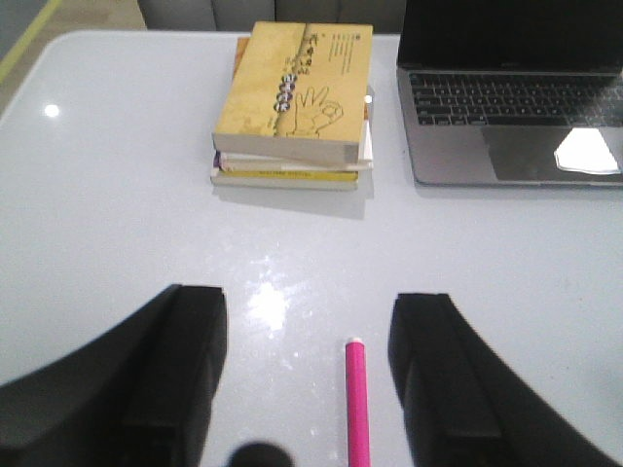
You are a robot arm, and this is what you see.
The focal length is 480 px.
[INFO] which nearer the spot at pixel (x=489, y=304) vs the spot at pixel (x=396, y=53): the spot at pixel (x=489, y=304)
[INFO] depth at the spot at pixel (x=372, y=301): 42.2 cm
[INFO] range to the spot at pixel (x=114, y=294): 42.1 cm
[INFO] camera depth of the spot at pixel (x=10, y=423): 6.1 cm
